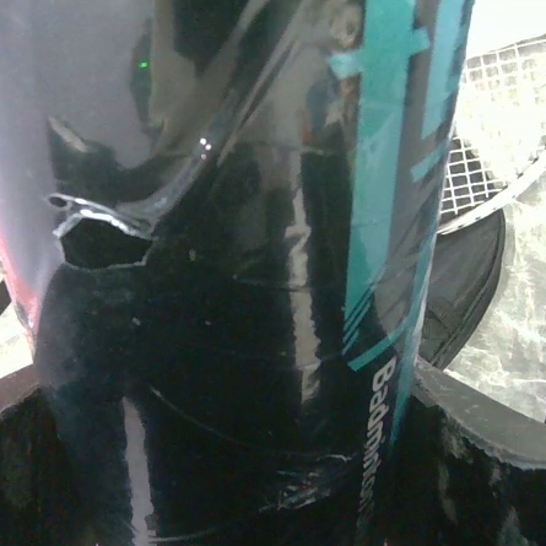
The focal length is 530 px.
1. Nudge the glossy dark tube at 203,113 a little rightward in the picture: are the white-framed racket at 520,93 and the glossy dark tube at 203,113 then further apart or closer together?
closer together
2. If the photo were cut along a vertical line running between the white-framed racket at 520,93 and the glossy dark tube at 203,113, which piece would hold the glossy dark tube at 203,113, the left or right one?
left
